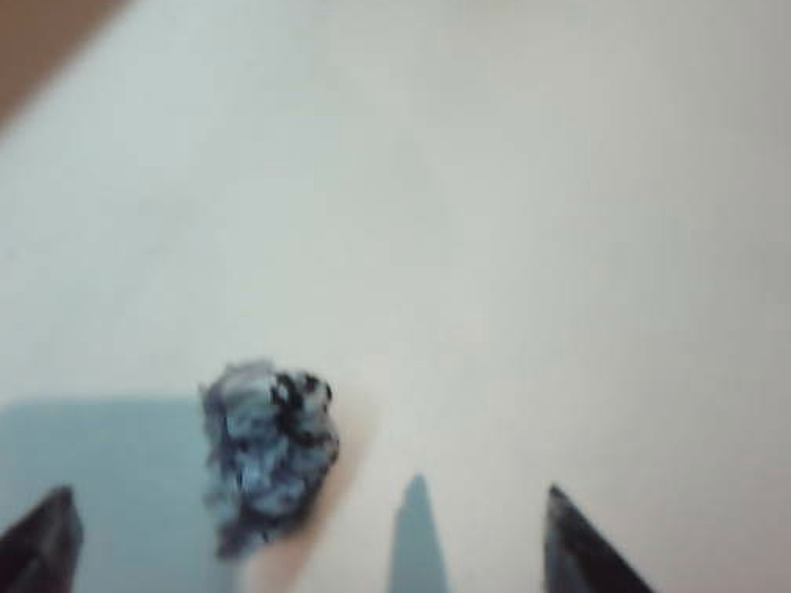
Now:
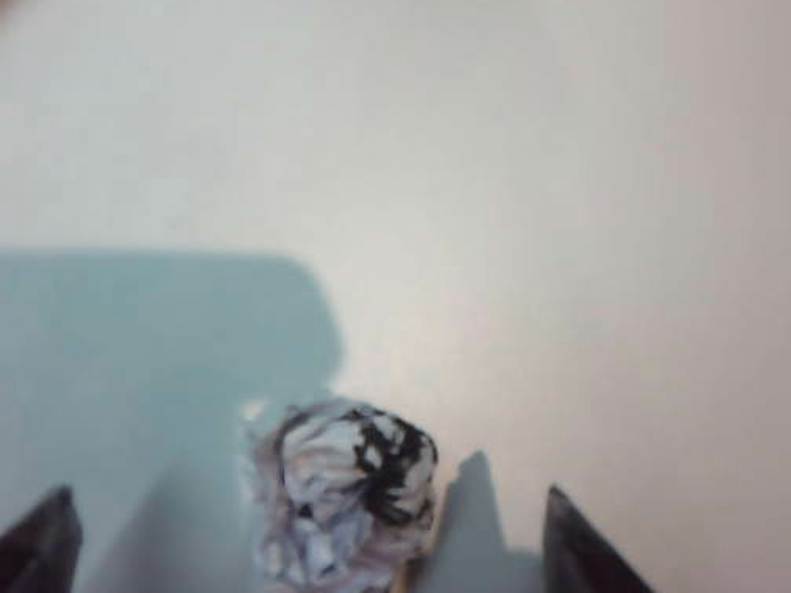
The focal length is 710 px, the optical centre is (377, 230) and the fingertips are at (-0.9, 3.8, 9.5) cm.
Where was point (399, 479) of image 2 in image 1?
[300, 405]
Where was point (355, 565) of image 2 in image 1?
[276, 480]
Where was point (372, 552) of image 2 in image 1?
[288, 470]
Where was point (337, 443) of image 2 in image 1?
[259, 387]
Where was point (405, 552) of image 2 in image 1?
[313, 471]
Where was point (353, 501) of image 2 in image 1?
[274, 432]
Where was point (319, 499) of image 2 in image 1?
[250, 433]
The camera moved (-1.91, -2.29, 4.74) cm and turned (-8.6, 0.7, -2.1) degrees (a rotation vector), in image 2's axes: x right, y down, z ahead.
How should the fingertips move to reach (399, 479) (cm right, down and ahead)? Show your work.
Same point in image 1: (300, 405)
Lens distortion: small
Corrected for the turn = (300, 405) rotated by (8.6, -0.7, 2.1) degrees = (289, 292)
Shift in y = 292 - 479 = -187 px
Pixels from centre = 292 - 230 = 62 px
Depth = (focal length * move down - pixels from centre * move ahead) / shift = (710 * (-2.29) - 62 * 4.74) / (-187) = (-1625.9 - 293.88) / (-187) = -1919.78 / (-187) = 10.3 cm
Right of the camera = (x - centre x) * depth / focal length = (399 - 377) * 10.3 / 710 = 0.3 cm
Down from the camera = (y - centre y) * depth / focal length = (479 - 230) * 10.3 / 710 = 3.6 cm
Offset = (right, down, depth) - fingertips = (0.3, 3.6, 10.3) - (-0.9, 3.8, 9.5) = (1.2, -0.2, 0.8) cm
Between the fingers? maybe
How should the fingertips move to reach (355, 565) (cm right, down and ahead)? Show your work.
Same point in image 1: (276, 480)
Lens distortion: small
Corrected for the turn = (276, 480) rotated by (8.6, -0.7, 2.1) degrees = (264, 362)
Shift in y = 362 - 565 = -203 px
Pixels from centre = 362 - 230 = 132 px
Depth = (focal length * move down - pixels from centre * move ahead) / shift = (710 * (-2.29) - 132 * 4.74) / (-203) = (-1625.9 - 625.68) / (-203) = -2251.58 / (-203) = 11.1 cm
Right of the camera = (x - centre x) * depth / focal length = (355 - 377) * 11.1 / 710 = -0.3 cm
Down from the camera = (y - centre y) * depth / focal length = (565 - 230) * 11.1 / 710 = 5.2 cm
Offset = (right, down, depth) - fingertips = (-0.3, 5.2, 11.1) - (-0.9, 3.8, 9.5) = (0.6, 1.4, 1.6) cm
Between the fingers? no
